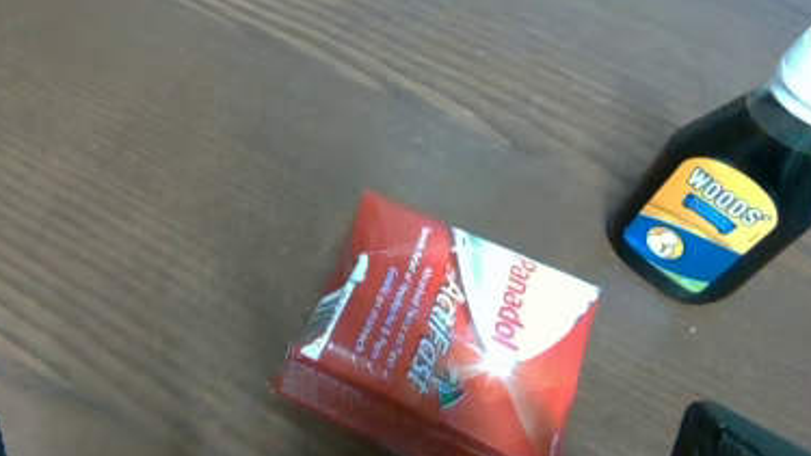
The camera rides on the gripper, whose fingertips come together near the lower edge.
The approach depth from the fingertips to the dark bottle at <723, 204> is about 14 centimetres.
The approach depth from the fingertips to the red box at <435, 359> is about 9 centimetres.
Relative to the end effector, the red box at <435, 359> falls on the right.
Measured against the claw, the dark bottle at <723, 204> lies right.
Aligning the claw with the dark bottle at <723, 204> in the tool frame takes 13 centimetres right and 3 centimetres down.
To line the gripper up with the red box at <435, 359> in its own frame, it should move 3 centimetres right and 6 centimetres down.
